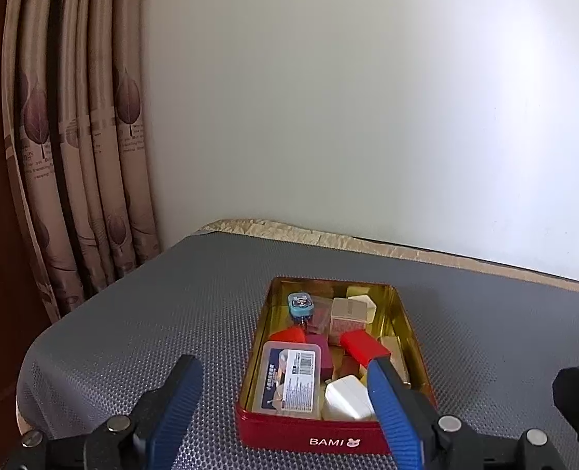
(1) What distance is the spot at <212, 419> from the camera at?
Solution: 10.7 in.
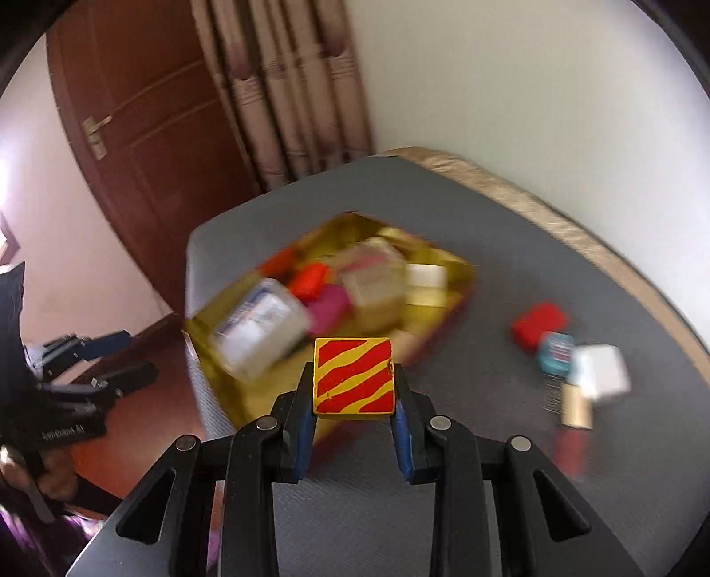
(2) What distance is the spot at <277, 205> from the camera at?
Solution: 19.7 in.
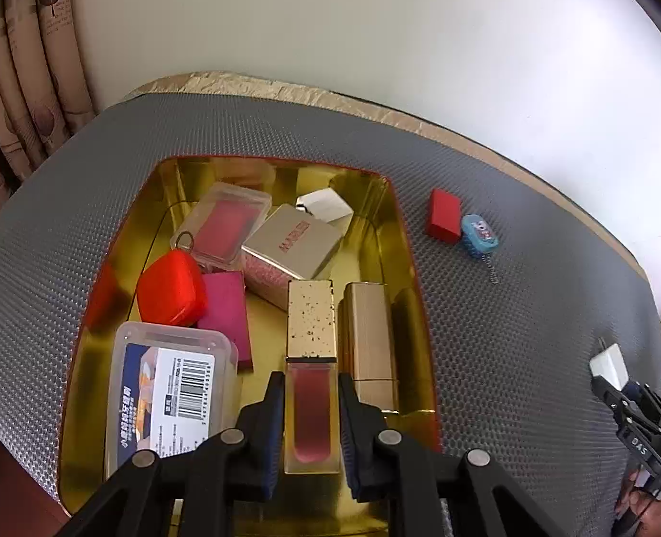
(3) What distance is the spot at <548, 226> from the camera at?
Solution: 13.9 in.
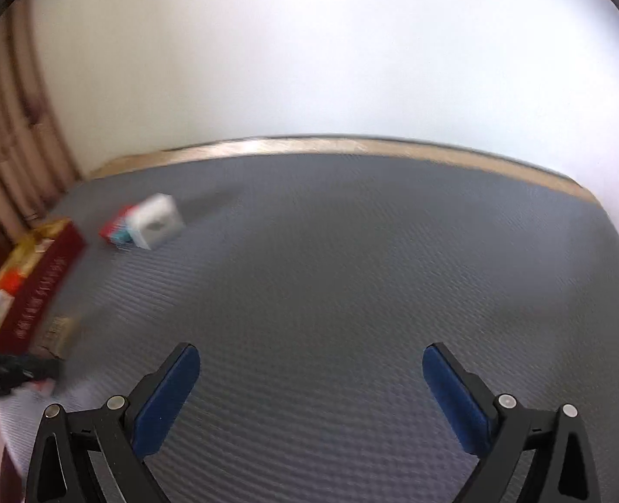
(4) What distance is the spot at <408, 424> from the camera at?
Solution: 4.1 in.
